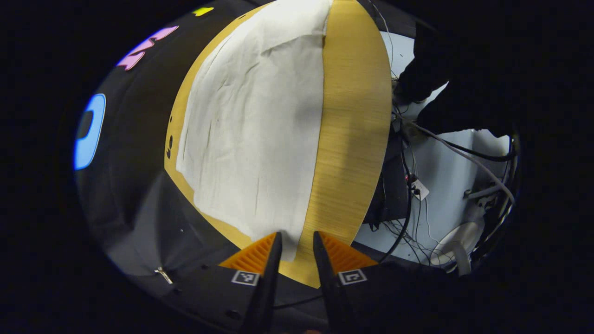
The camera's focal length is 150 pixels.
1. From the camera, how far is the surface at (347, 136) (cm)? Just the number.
11.7
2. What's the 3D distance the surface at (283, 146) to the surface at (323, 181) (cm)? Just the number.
5.6
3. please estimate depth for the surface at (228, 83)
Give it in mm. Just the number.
189
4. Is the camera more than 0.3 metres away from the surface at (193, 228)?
Yes.
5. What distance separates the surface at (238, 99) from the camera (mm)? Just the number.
177
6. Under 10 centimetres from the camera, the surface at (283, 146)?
No.
